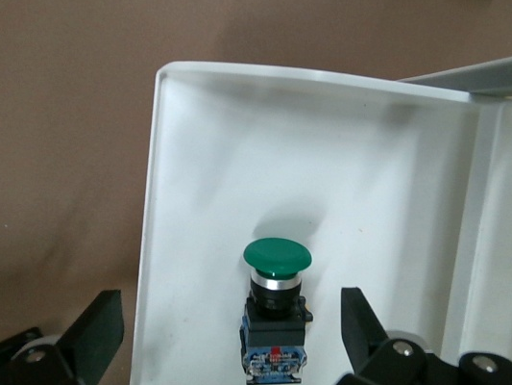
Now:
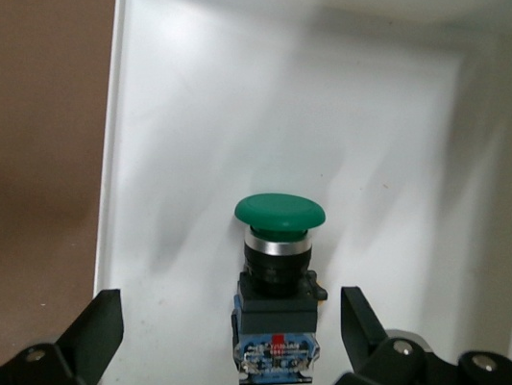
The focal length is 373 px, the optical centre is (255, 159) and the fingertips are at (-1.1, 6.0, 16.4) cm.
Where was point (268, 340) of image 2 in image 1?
[268, 351]
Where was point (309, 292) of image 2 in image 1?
[299, 314]
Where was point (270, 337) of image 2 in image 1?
[270, 349]
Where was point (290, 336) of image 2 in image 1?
[285, 348]
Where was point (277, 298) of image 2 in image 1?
[275, 320]
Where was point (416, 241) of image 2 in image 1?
[384, 272]
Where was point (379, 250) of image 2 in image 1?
[355, 280]
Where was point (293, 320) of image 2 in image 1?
[287, 336]
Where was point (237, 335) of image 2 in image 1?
[245, 347]
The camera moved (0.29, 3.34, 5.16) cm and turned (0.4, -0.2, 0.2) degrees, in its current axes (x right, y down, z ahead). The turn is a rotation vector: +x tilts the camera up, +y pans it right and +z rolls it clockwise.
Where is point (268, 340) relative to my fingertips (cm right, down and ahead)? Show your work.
Match in image 1: (268, 351)
Lens distortion: small, but the point shifts too little to triangulate reliably
Depth: about 15.0 cm
Right of the camera = (x - centre x) * depth / focal length = (268 - 255) * 15.0 / 373 = 0.5 cm
Down from the camera = (y - centre y) * depth / focal length = (340 - 159) * 15.0 / 373 = 7.3 cm
Offset = (right, down, depth) - fingertips = (0.5, 7.3, 15.0) - (-1.1, 6.0, 16.4) = (1.6, 1.3, -1.4) cm
Between the fingers? maybe
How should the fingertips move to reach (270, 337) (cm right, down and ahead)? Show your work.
Match in image 1: (270, 349)
Lens distortion: small, but the point shifts too little to triangulate reliably
Depth: about 15.0 cm
Right of the camera = (x - centre x) * depth / focal length = (270 - 255) * 15.0 / 373 = 0.6 cm
Down from the camera = (y - centre y) * depth / focal length = (337 - 159) * 15.0 / 373 = 7.2 cm
Offset = (right, down, depth) - fingertips = (0.6, 7.2, 15.0) - (-1.1, 6.0, 16.4) = (1.7, 1.2, -1.4) cm
Between the fingers? maybe
